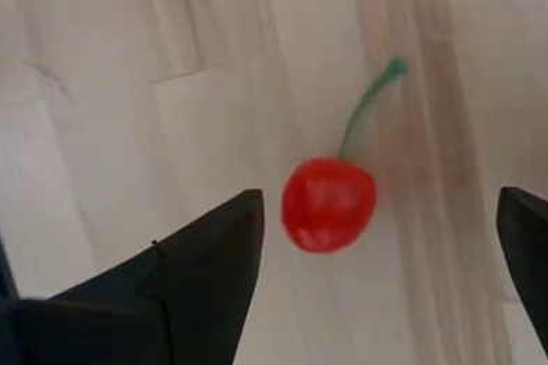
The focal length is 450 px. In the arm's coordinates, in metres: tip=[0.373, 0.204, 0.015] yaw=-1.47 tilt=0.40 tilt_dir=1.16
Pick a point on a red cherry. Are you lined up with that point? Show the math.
Red cherry: pixel (330, 204)
Spot straight below the gripper: (395, 187)
Offset right in the image ≈ -0.011 m
Offset up in the image ≈ 0.000 m
Image right, in the arm's axes = (cos(yaw), sin(yaw)) = (cos(-1.47), sin(-1.47)) = (0.101, -0.995)
Image up, in the arm's axes = (-sin(yaw), cos(yaw)) = (0.995, 0.101)
Move = offset right * image right + offset up * image up = -0.011 * (0.101, -0.995) + 0.000 * (0.995, 0.101) = (-0.001, 0.011) m
New position = tip + move = (0.373, 0.204) + (-0.001, 0.011) = (0.372, 0.215) m
Distance to move = sqrt((-0.001)^2 + 0.011^2) = 0.011 m
Lined up (within 0.02 m)? 0.011 < 0.02, so yes
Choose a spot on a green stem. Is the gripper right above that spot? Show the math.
Green stem: pixel (396, 67)
Spot straight below the gripper: (395, 187)
Offset right in the image ≈ -0.001 m
Offset up in the image ≈ 0.033 m
Image right, in the arm's axes = (cos(yaw), sin(yaw)) = (cos(-1.47), sin(-1.47)) = (0.101, -0.995)
Image up, in the arm's axes = (-sin(yaw), cos(yaw)) = (0.995, 0.101)
Move = offset right * image right + offset up * image up = -0.001 * (0.101, -0.995) + 0.033 * (0.995, 0.101) = (0.033, 0.004) m
New position = tip + move = (0.373, 0.204) + (0.033, 0.004) = (0.406, 0.208) m
Distance to move = sqrt(0.033^2 + 0.004^2) = 0.033 m
Lined up (within 0.02 m)? 0.033 >= 0.02, so no
